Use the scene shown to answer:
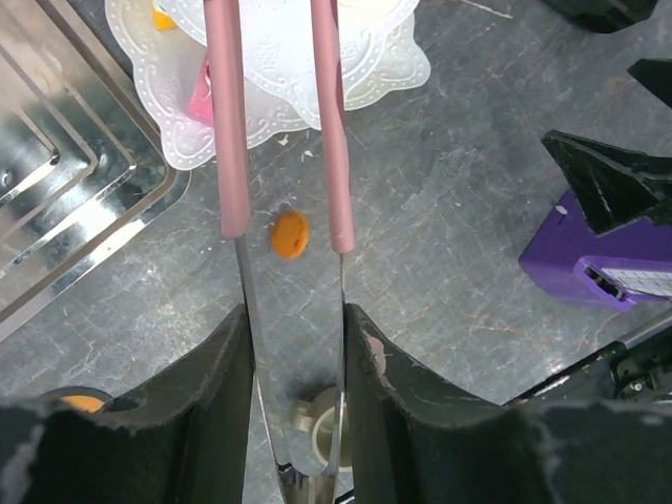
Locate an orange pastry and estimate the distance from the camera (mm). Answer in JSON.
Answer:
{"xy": [290, 234], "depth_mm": 417}

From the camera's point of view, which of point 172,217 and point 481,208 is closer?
point 172,217

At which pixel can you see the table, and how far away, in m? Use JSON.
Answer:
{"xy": [452, 201], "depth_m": 0.460}

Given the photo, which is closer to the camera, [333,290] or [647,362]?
[333,290]

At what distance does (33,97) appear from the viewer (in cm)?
35.1

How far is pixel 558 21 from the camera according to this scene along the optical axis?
0.465 meters

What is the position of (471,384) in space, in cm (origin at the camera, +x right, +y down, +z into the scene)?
(14.4, 14.2, 49.3)

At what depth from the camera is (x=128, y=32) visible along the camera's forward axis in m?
0.350

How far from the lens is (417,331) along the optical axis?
0.469 m

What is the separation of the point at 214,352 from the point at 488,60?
44.5cm

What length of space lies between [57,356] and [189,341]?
115 millimetres

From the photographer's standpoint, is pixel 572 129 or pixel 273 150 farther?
pixel 572 129

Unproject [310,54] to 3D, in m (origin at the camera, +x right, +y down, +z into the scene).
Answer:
(-0.016, -0.119, 0.273)

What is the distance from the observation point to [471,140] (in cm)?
45.7

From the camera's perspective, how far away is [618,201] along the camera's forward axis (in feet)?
1.009

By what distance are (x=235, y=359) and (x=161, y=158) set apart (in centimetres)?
33.0

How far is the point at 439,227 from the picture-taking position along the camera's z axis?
460 mm

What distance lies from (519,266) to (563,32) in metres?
0.239

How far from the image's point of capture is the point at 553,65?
18.50 inches
